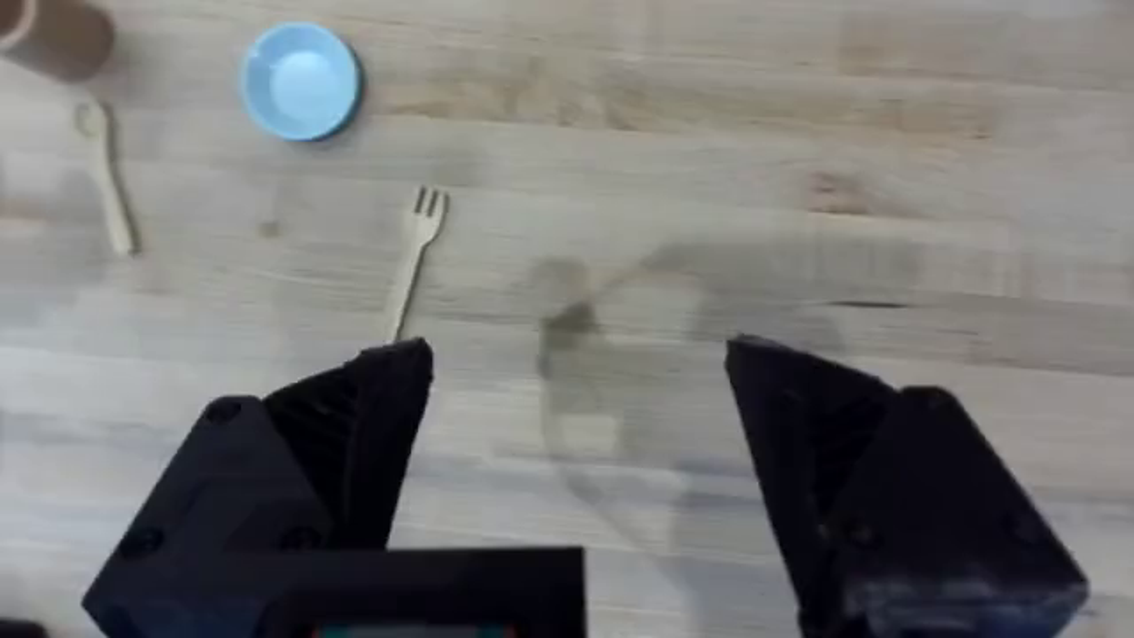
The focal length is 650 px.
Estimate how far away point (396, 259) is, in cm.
44.2
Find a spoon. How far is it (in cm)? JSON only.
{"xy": [103, 169], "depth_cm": 44.9}
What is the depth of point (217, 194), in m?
0.448
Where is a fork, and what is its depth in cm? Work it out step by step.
Location: (411, 257)
Edge pixels: (386, 331), (434, 188)
Size in pixels = sqrt((434 - 386)**2 + (331 - 188)**2) = 151 px
Real size ~ 10.2 cm
Depth = focal length * real size / size in pixels = 650 * 10.2 / 151 = 43.9 cm
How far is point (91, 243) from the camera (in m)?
0.454
